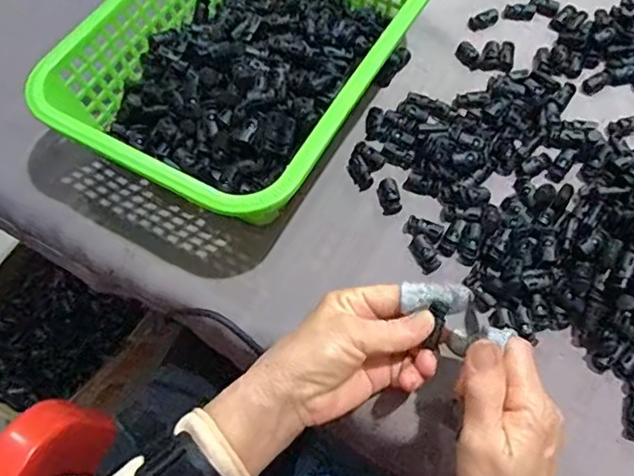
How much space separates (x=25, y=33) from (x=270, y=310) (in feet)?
1.369

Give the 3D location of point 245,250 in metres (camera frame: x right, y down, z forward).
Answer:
(-0.054, 0.010, 0.441)

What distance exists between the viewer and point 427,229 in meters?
0.429

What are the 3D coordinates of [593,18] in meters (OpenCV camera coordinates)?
(0.254, -0.201, 0.514)

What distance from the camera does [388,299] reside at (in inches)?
14.49

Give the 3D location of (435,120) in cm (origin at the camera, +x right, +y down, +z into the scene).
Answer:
(9.9, -9.8, 47.5)

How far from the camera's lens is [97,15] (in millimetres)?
452

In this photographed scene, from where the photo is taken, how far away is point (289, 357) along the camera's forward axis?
13.21 inches

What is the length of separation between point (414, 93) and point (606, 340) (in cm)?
24.8

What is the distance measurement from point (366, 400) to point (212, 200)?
0.532 ft

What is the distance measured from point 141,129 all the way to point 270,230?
131 mm

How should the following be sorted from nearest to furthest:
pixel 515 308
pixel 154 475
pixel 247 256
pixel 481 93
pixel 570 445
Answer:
pixel 154 475 < pixel 570 445 < pixel 515 308 < pixel 247 256 < pixel 481 93

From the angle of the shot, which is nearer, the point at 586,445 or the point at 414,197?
the point at 586,445

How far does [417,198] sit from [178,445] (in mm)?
246

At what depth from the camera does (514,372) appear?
32.2cm

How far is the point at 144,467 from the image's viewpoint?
32.0 cm

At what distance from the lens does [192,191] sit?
368 millimetres

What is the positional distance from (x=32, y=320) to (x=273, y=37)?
0.570m

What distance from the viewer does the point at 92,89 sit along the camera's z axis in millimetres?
464

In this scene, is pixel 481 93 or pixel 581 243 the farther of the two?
pixel 481 93

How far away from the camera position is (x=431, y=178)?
17.62 inches

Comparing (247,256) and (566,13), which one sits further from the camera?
(566,13)

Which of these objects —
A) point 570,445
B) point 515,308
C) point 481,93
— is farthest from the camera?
point 481,93
